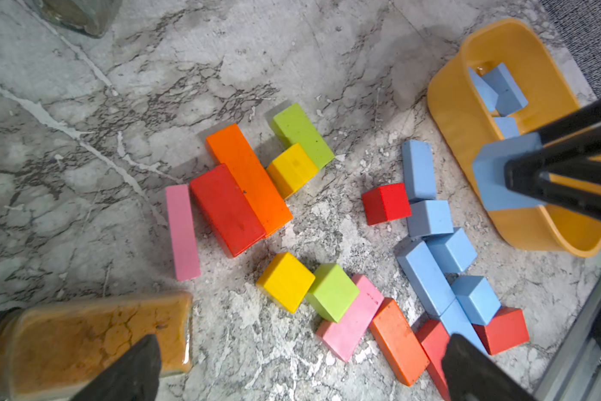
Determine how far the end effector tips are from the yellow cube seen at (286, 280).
10.9cm.
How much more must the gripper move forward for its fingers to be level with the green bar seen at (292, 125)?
18.3cm.
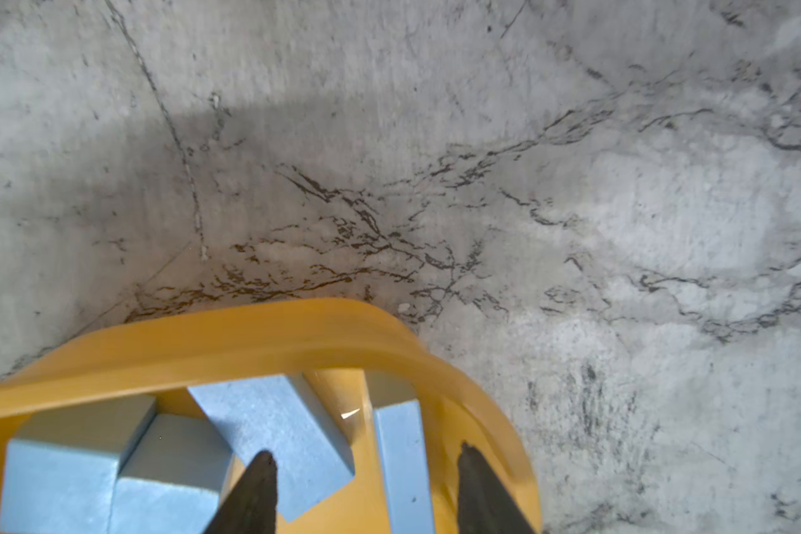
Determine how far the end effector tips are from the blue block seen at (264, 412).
5.7cm.
